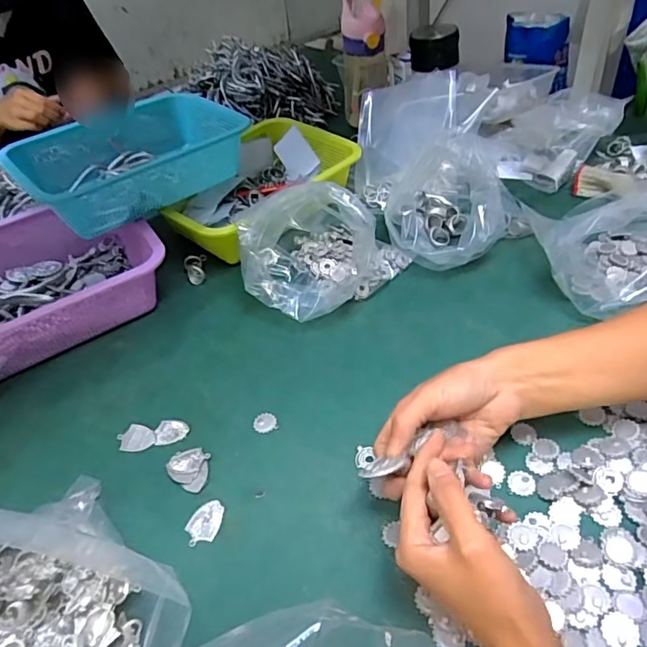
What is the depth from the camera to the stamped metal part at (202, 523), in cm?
41.8
